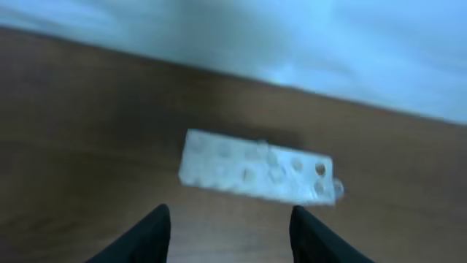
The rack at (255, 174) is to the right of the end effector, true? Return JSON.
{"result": true}
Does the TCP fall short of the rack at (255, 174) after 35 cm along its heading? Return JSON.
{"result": false}
